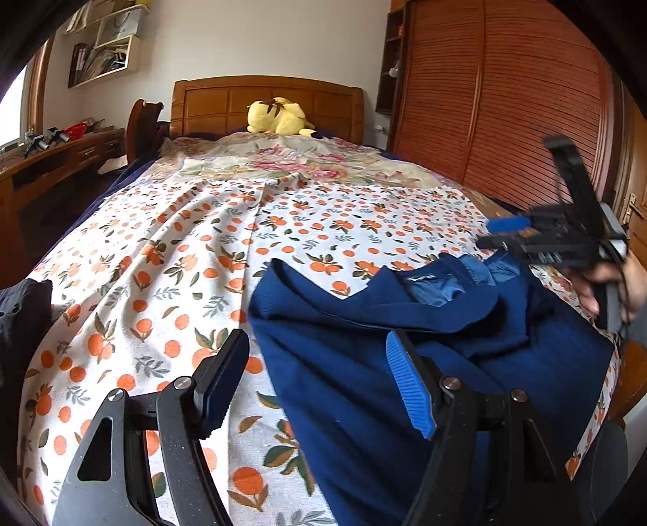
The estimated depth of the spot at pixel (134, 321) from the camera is 22 centimetres.
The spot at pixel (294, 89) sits 143 centimetres from the camera.
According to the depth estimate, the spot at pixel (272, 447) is 14 centimetres from the camera.
